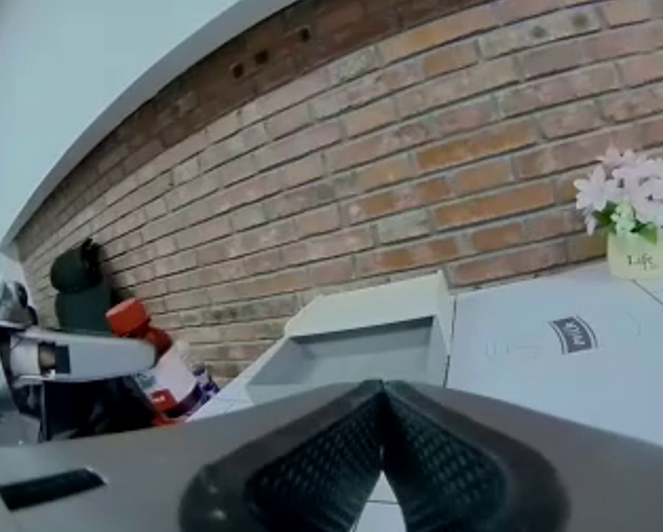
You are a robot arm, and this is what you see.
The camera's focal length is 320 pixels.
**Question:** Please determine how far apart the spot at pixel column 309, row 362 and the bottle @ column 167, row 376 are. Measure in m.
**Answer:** 0.296 m

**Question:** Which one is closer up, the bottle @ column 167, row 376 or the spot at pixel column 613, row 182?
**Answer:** the bottle @ column 167, row 376

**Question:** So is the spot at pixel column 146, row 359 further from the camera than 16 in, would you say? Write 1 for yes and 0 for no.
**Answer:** 0

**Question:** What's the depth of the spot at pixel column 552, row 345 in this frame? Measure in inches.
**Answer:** 13.4 in

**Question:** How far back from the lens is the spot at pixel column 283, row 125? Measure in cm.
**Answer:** 67.8 cm

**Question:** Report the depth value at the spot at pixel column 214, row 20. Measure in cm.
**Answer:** 53.1 cm

